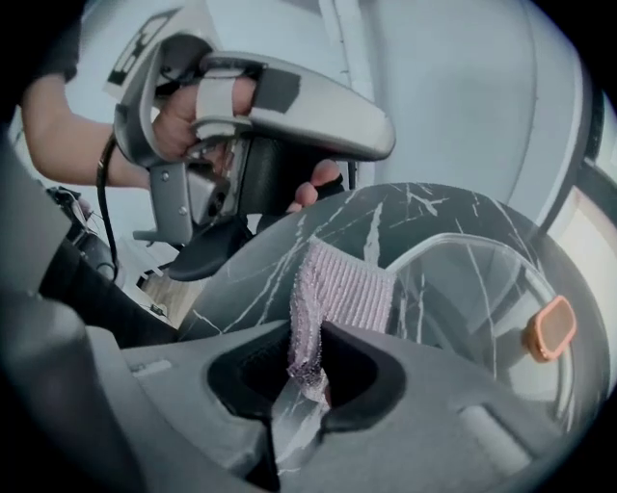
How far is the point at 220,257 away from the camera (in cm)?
66.6

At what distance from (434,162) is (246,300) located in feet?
2.509

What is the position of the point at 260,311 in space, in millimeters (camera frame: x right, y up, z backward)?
(-57, -74, -153)

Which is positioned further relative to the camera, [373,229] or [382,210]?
[382,210]

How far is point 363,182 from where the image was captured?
71.3 centimetres

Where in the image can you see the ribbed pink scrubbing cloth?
[341, 288]

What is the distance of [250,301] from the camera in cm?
16.4

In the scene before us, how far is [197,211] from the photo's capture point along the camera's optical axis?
86mm

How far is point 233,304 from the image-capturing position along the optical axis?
165mm

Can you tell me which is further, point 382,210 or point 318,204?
point 318,204

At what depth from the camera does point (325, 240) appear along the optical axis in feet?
0.702

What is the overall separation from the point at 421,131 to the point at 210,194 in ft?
2.510

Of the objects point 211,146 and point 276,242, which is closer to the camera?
point 211,146

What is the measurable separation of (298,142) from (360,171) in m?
0.724

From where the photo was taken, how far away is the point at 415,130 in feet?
1.439

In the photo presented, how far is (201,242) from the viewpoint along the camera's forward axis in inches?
32.59

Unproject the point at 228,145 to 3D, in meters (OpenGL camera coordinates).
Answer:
(-0.070, 0.087, -0.100)

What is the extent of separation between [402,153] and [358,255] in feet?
2.488
